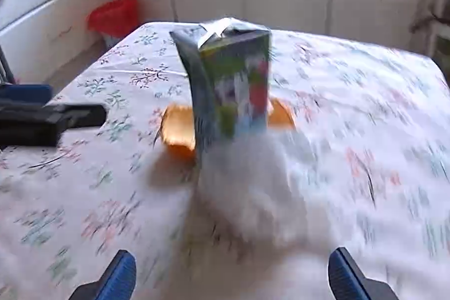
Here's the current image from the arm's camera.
Is the width of the white plastic bag seen at x=261, y=182 above 200 mm?
[a] Yes [b] No
b
how far between the white plastic bag seen at x=261, y=182 and the red-lined small bin seen at x=114, y=19
[a] 1379 mm [b] 878 mm
a
In this picture, how far from the camera is the red-lined small bin seen at x=114, y=19?
[a] 1208 mm [b] 478 mm [c] 760 mm
a
Tell me the distance between the camera and the white plastic bag seen at x=261, y=182.
[a] 182 mm [b] 95 mm [c] 49 mm [d] 26 mm
a
